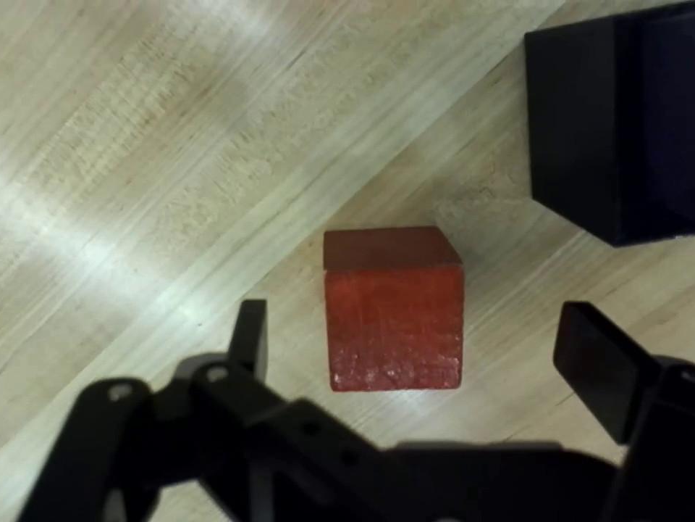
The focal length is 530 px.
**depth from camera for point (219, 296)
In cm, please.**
24.5 cm from the camera.

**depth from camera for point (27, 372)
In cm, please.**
25.7 cm from the camera.

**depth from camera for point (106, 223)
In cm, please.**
23.2 cm from the camera.

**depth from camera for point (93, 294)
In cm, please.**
24.4 cm from the camera.

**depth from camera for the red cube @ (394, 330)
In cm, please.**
19.4 cm from the camera.

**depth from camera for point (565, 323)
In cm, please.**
16.0 cm from the camera.

